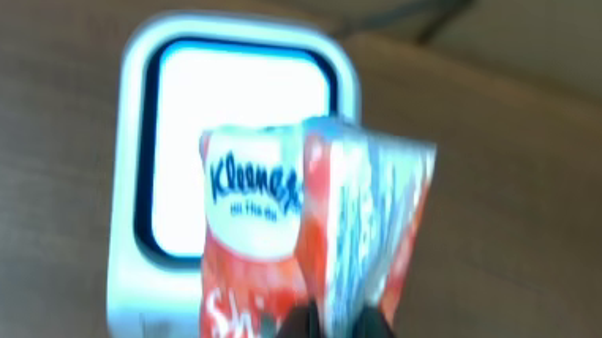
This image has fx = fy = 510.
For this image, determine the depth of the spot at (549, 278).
284 mm
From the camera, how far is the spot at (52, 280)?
236 mm
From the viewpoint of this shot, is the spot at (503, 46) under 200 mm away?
no
